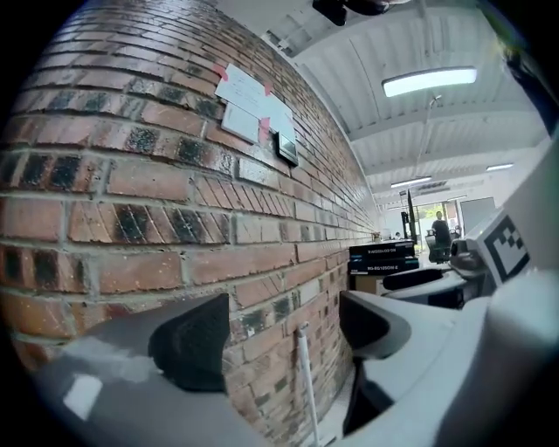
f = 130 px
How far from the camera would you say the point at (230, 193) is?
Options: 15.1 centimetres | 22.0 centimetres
22.0 centimetres
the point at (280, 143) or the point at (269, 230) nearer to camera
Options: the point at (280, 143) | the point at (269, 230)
the point at (269, 230)
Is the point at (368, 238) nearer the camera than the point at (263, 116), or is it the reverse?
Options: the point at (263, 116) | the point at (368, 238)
the point at (263, 116)
